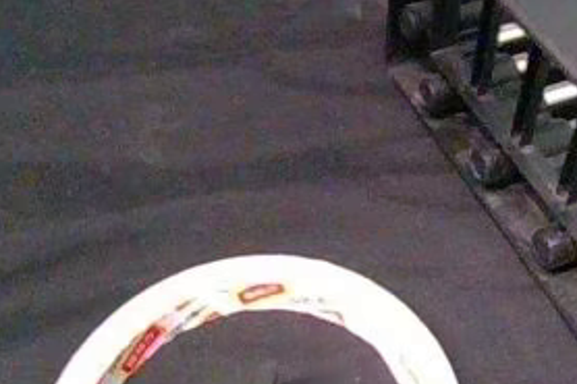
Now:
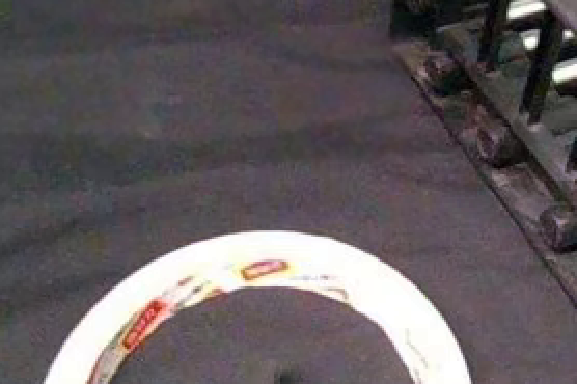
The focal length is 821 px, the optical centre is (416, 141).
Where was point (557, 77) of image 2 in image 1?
[548, 99]
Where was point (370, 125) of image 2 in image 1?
[366, 148]
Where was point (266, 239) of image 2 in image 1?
[263, 263]
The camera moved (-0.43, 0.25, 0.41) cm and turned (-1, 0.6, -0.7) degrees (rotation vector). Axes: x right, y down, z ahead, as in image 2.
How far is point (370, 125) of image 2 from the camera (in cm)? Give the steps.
Same point in image 1: (366, 148)
Lens distortion: small
Without the rotation = (366, 148) rotated by (1, -0.6, 0.7) degrees = (357, 133)
Parallax in x = 357 - 370 = -13 px
Pixels from centre = 357 - 416 = -59 px
Depth = (focal length · move right - pixels from centre · move ahead) / parallax = (821 · (-0.43) - (-59) · 0.41) / (-13) = (-353.03 - (-24.19)) / (-13) = -328.84 / (-13) = 25.3 cm
